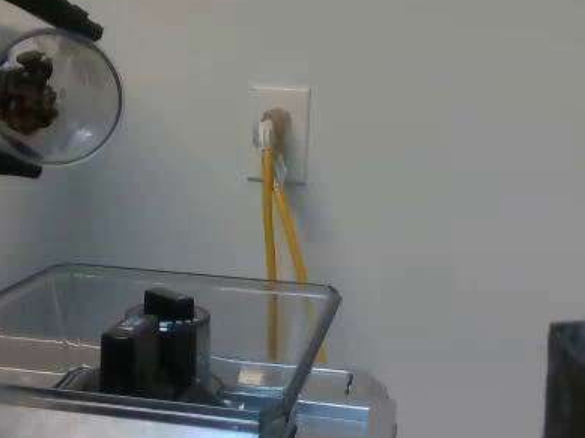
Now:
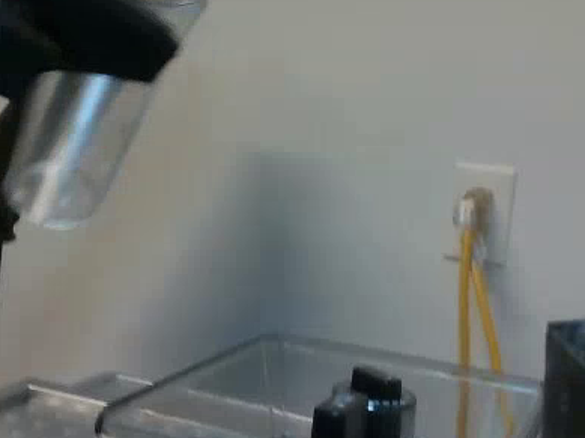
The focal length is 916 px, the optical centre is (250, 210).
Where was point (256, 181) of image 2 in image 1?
hidden
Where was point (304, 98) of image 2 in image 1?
hidden
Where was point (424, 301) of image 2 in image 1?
[231, 224]
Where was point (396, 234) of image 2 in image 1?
[199, 159]
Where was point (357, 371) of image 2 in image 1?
[148, 293]
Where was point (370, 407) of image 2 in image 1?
[162, 327]
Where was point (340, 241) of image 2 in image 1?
[144, 170]
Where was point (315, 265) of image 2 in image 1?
[120, 196]
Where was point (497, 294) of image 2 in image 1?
[298, 211]
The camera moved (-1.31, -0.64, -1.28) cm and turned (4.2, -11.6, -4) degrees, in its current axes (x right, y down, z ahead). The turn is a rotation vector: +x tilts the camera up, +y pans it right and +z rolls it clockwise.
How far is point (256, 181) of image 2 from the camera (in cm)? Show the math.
Match in image 1: hidden, so can't triangulate
Estimated depth ≈ 126.1 cm
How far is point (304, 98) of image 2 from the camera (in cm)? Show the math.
Match in image 1: hidden, so can't triangulate
Estimated depth ≈ 122.3 cm
